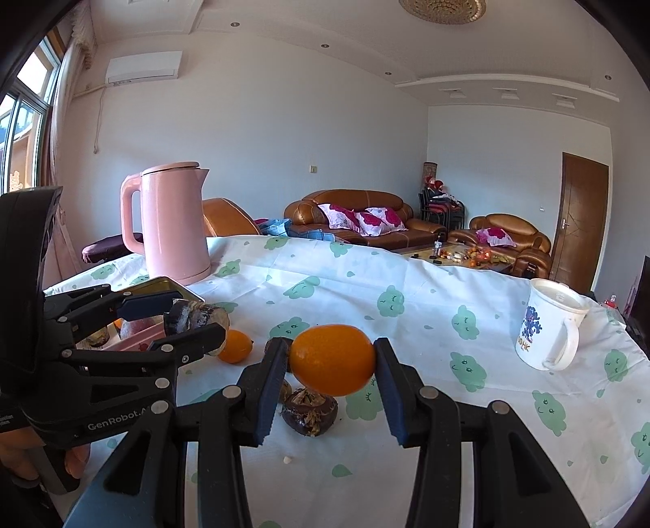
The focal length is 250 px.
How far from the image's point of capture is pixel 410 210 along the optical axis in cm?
363.8

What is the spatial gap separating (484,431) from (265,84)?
10.283ft

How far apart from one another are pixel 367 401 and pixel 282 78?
321.5 centimetres

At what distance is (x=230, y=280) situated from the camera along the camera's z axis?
43.5 centimetres

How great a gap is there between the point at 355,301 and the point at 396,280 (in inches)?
3.10

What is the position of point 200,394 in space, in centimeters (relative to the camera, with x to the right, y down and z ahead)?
(-11.8, 10.7, 19.1)

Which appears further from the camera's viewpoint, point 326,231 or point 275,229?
point 326,231

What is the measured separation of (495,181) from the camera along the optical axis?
317.2 cm

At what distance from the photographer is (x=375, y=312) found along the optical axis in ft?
1.158

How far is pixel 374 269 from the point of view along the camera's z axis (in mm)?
415

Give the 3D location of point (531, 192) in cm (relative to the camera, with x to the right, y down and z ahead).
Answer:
(315.8, -135.3, 274.0)

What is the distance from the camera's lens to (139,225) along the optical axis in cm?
185.8

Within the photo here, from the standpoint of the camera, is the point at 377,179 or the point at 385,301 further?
the point at 377,179

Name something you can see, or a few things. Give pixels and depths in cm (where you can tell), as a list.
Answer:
- white printed mug [548,325]
- brown water chestnut [310,412]
- chunk [197,317]: 15.0 cm
- tin [162,283]: 33.3 cm

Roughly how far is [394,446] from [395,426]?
122mm

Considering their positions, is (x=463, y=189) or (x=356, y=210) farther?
(x=463, y=189)

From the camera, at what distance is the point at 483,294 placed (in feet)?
1.113

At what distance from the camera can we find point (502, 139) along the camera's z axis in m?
2.862
